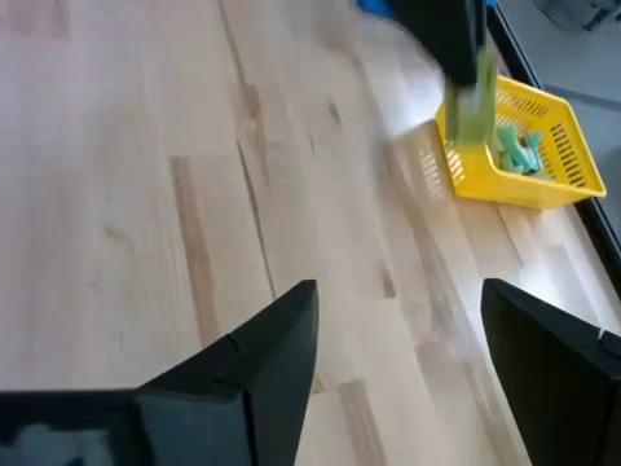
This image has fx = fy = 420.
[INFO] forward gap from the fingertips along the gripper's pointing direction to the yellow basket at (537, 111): 35 centimetres
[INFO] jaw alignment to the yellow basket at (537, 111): right by 16 centimetres; up by 2 centimetres
